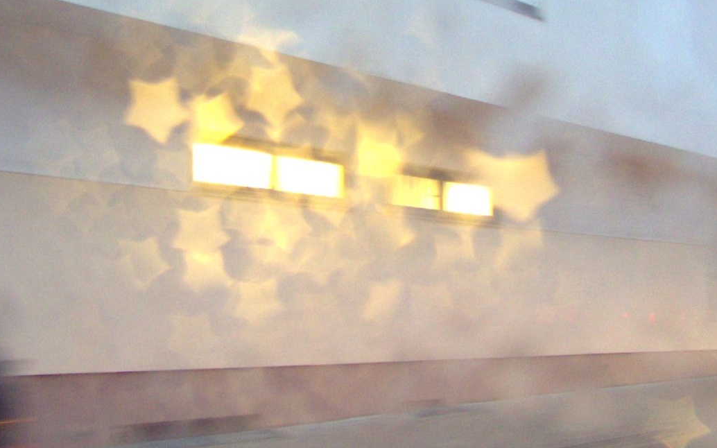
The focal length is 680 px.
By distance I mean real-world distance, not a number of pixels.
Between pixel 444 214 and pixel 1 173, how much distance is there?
561 centimetres

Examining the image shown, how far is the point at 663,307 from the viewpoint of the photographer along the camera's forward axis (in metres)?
12.7

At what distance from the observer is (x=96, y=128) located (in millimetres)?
6789

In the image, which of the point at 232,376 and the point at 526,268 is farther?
the point at 526,268

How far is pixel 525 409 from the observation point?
27.9 ft

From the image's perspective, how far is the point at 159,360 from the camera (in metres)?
6.92

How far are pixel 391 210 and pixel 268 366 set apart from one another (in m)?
2.60

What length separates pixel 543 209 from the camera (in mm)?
10887

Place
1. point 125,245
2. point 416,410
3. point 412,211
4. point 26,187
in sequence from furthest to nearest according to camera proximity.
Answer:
1. point 412,211
2. point 416,410
3. point 125,245
4. point 26,187

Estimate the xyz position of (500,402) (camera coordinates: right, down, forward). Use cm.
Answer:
(193, 235, 940)

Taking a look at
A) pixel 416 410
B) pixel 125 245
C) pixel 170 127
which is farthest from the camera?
pixel 416 410

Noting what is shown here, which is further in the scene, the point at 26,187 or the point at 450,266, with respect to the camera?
the point at 450,266

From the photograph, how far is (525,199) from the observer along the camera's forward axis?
1064 centimetres

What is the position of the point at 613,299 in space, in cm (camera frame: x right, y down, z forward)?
(422, 122, 1174)

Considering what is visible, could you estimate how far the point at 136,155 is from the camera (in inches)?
276

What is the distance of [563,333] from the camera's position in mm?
10905

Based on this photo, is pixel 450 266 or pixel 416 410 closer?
pixel 416 410

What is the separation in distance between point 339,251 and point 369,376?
1.59 m

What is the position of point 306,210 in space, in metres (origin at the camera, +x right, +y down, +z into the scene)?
(-0.63, -0.15, 8.21)

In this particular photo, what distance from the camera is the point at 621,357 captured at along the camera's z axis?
1185 cm

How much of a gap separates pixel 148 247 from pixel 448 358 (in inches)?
177

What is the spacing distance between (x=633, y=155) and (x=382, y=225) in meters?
5.74

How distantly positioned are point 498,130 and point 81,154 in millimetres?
6124
